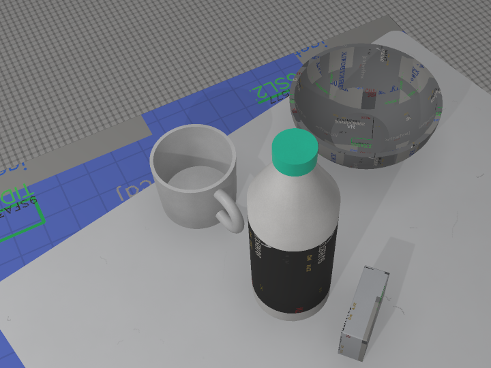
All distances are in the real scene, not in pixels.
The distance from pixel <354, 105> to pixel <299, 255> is 261 mm.
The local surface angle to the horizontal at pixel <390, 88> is 49°.
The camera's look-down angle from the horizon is 55°.
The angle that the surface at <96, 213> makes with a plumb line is 90°.
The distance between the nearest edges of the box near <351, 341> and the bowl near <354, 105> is 98 mm.
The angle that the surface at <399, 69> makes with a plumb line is 19°.
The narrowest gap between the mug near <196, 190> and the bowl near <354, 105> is 63 mm.
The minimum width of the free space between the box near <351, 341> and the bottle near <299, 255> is 23 mm.
